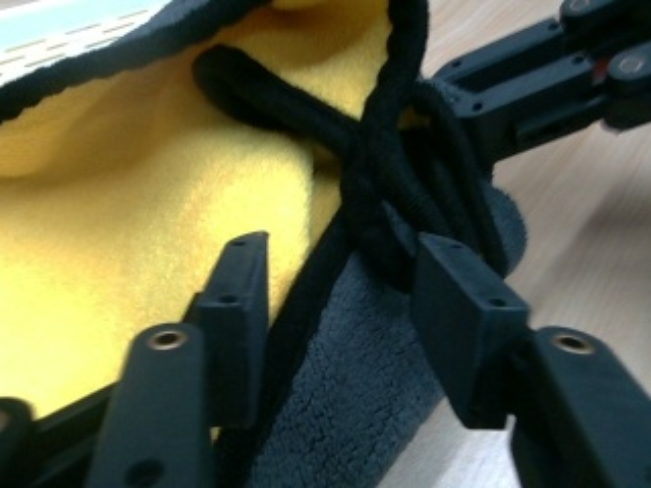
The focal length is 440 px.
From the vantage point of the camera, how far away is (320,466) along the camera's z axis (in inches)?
4.49

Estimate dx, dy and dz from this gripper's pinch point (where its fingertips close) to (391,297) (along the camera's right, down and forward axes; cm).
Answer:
(1.6, 0.7, 1.1)

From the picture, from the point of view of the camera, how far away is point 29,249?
0.15m

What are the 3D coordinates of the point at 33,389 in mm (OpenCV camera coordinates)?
(-74, 37, 107)

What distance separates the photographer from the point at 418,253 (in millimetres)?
96

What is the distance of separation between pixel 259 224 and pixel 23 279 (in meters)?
0.08

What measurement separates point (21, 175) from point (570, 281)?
0.22 meters

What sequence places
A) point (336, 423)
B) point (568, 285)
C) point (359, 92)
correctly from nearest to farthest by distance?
point (336, 423)
point (359, 92)
point (568, 285)

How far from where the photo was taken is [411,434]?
126mm

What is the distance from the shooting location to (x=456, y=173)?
0.450 ft

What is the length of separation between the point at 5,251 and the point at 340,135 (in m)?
0.12

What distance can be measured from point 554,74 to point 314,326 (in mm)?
94

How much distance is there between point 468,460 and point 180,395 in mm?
110

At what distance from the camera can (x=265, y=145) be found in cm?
14.3

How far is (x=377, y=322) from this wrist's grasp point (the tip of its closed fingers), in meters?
0.02

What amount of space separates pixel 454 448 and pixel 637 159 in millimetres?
202

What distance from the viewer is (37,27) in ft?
0.72

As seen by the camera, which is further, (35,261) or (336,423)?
(35,261)

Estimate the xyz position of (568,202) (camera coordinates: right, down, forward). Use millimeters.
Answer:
(115, -20, 216)

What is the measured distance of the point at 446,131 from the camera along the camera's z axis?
132 mm

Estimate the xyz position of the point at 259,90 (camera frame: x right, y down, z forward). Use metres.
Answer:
(-0.021, -0.048, 0.138)

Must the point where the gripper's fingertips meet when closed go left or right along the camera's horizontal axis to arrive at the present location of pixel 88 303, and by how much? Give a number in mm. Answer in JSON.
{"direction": "left", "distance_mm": 75}

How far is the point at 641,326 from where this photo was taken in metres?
0.17

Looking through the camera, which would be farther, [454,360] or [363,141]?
[363,141]

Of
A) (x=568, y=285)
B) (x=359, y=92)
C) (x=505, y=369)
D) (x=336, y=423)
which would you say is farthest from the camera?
(x=568, y=285)

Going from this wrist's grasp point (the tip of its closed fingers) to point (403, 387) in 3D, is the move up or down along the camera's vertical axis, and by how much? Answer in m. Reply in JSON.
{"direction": "down", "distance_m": 0.033}

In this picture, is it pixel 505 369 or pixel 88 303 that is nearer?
pixel 505 369
